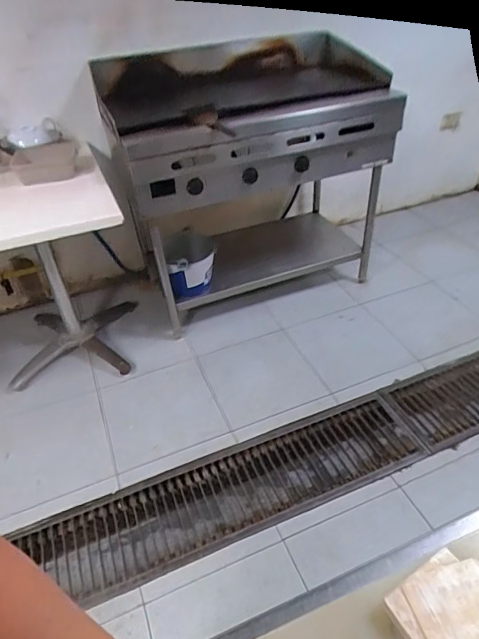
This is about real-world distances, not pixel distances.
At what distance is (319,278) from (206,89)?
1097 mm

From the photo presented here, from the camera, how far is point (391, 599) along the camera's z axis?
357 mm

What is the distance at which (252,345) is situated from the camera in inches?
77.29

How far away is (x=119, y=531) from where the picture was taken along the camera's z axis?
150.5 centimetres

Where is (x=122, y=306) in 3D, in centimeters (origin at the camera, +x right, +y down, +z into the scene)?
(-59.6, -6.4, 223.7)

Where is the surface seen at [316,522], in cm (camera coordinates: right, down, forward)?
(23.1, 61.1, 132.7)

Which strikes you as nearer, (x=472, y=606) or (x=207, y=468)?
(x=472, y=606)

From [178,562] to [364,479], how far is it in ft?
2.08

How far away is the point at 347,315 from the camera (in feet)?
6.72

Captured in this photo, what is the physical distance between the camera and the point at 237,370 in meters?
1.85

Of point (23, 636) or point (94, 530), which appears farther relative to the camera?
point (94, 530)

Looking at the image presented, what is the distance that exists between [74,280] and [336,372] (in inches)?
58.67

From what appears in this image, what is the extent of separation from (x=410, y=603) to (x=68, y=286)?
242.2cm

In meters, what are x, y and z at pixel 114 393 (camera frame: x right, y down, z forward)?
(-0.523, 0.310, 1.841)

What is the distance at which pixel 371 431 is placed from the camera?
176.3cm

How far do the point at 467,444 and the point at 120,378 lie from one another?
4.427 feet

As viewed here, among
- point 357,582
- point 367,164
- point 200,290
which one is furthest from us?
point 200,290

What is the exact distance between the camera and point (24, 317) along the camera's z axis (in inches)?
86.01

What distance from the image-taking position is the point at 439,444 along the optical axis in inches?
60.48

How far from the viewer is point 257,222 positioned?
93.54 inches

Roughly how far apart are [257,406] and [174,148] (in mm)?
960

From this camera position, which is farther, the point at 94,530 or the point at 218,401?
the point at 218,401

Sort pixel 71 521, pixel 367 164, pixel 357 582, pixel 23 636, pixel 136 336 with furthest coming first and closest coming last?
1. pixel 136 336
2. pixel 367 164
3. pixel 71 521
4. pixel 357 582
5. pixel 23 636
